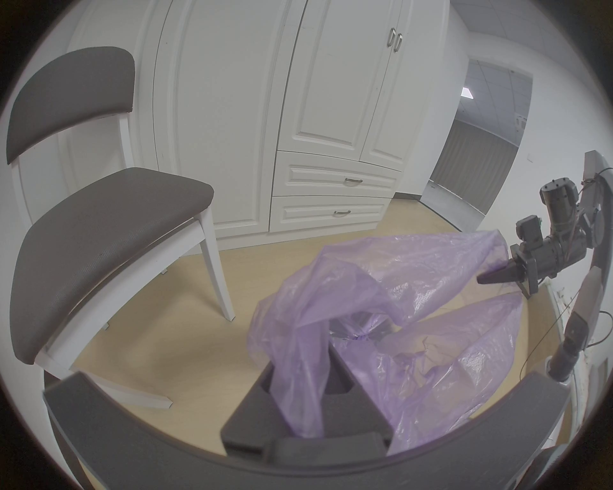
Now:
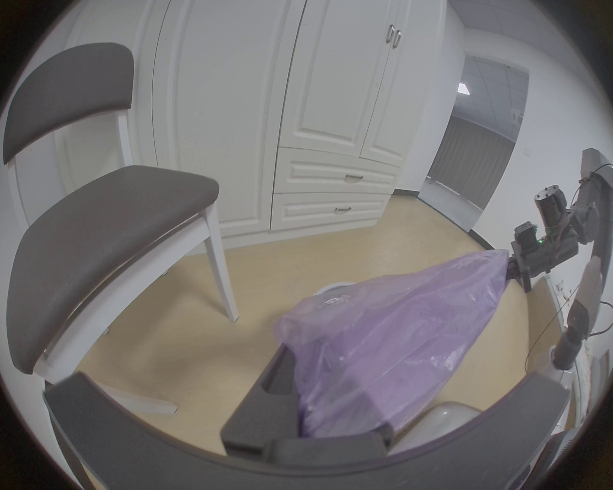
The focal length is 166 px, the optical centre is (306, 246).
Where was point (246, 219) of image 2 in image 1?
[245, 221]
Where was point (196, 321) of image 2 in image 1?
[193, 320]
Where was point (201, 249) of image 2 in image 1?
[197, 250]
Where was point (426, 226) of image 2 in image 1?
[427, 231]
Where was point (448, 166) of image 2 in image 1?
[451, 170]
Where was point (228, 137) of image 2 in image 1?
[228, 140]
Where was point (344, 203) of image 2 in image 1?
[343, 206]
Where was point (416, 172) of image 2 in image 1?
[418, 176]
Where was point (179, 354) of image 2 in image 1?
[175, 351]
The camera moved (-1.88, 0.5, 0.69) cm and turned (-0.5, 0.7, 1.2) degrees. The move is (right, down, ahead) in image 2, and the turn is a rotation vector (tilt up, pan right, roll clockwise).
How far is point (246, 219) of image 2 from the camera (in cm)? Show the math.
Same point in image 1: (245, 221)
Lens distortion: small
Corrected for the turn = (245, 221) rotated by (0.5, -0.7, -1.2) degrees = (242, 221)
Shift in x = 242 - 246 = -4 px, too small to triangulate
Depth by eye ~ 66.5 cm
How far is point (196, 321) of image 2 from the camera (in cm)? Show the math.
Same point in image 1: (193, 320)
Lens distortion: too large to triangulate
Depth by eye ~ 44.7 cm
